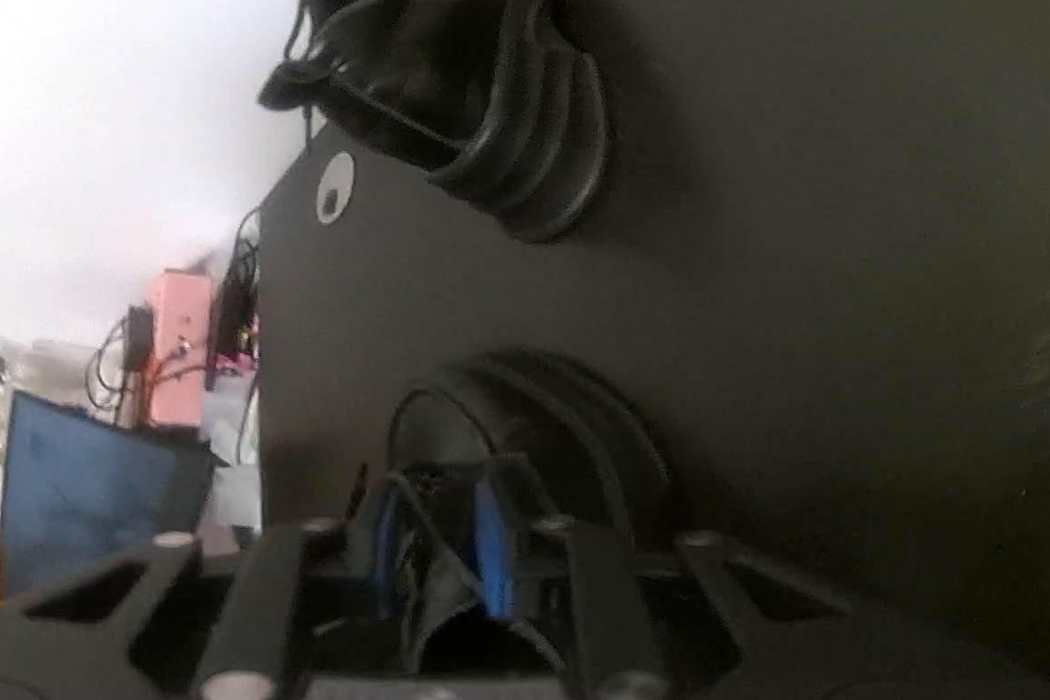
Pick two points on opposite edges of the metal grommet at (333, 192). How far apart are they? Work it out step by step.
Actual size ~ 6.0 cm
Edge pixels: (326, 224), (344, 152)
Size in pixels = sqrt((344 - 326)**2 + (224 - 152)**2) = 74 px
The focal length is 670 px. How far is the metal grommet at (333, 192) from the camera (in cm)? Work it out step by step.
Distance = focal length * actual size / size in pixels = 670 * 6.0 / 74 = 54.3 cm
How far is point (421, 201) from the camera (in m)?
0.414
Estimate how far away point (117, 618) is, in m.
0.063
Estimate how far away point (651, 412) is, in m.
0.251
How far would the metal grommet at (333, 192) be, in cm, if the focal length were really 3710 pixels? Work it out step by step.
Distance = focal length * actual size / size in pixels = 3710 * 6.0 / 74 = 300.8 cm
